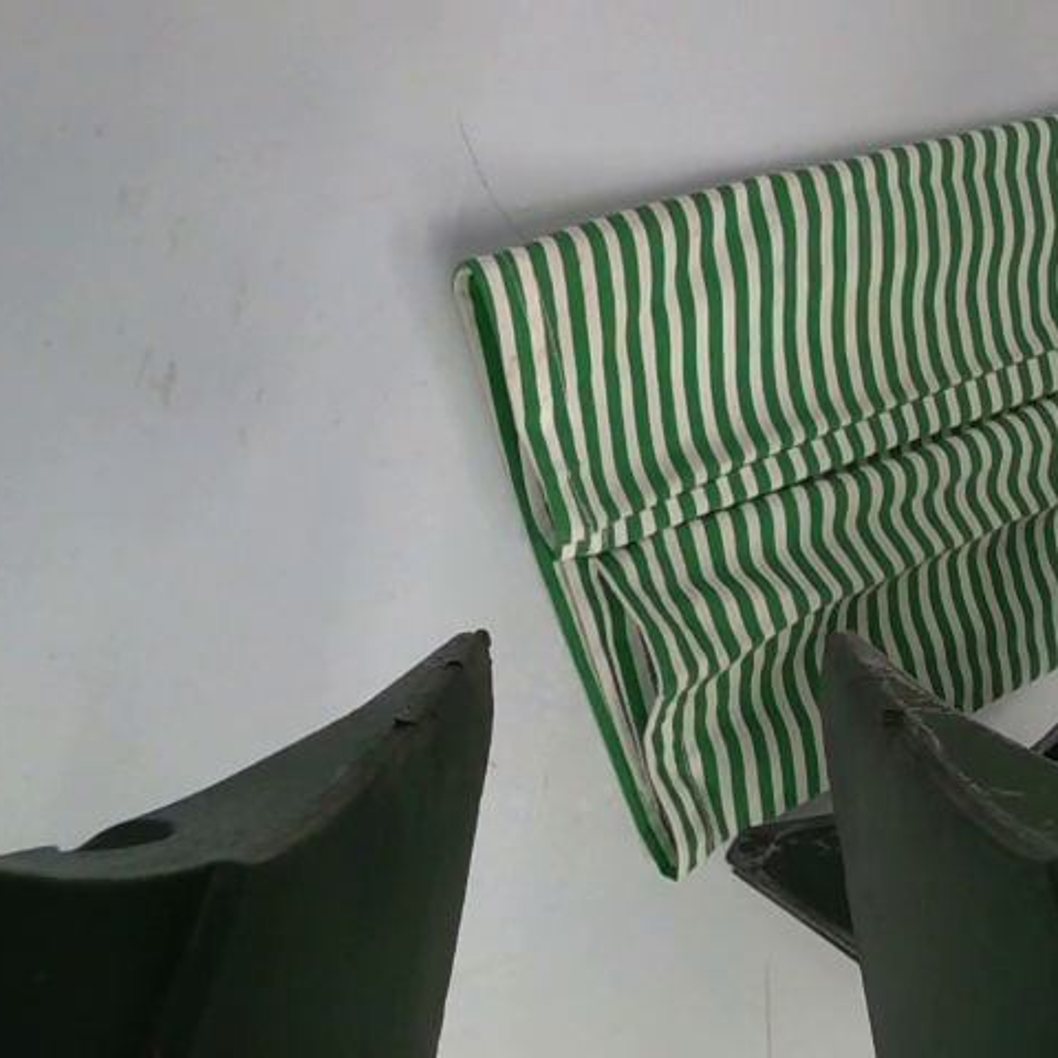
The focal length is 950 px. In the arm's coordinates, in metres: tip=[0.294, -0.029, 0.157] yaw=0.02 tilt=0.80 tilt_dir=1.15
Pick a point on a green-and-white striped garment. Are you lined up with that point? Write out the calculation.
Green-and-white striped garment: pixel (933, 391)
Where the gripper would land if lowered vertically: (458, 519)
Error right in the picture: about 0.173 m
Error up in the picture: about 0.036 m
Picture right, in the arm's axes = (cos(yaw), sin(yaw)) = (cos(0.02), sin(0.02)) = (1.000, 0.020)
Picture up, in the arm's axes = (-sin(yaw), cos(yaw)) = (-0.020, 1.000)
Move = error right * picture right + error up * picture up = 0.173 * (1.000, 0.020) + 0.036 * (-0.020, 1.000) = (0.172, 0.039) m
New position = tip + move = (0.294, -0.029) + (0.172, 0.039) = (0.466, 0.010) m
Distance to move = sqrt(0.172^2 + 0.039^2) = 0.176 m
Lined up (within 0.02 m)? 0.176 >= 0.02, so no
